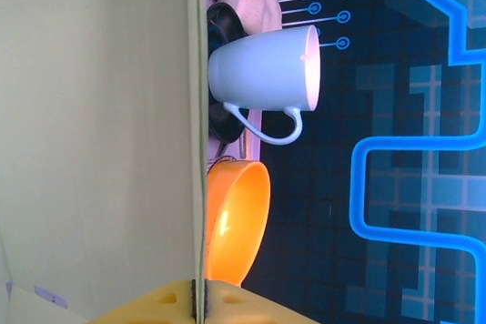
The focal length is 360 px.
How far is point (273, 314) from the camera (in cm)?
7.1
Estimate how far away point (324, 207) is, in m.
0.48
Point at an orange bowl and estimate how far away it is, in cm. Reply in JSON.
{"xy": [236, 220], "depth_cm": 32.7}
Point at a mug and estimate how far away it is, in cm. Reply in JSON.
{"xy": [266, 72], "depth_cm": 33.8}
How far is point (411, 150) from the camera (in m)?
0.44
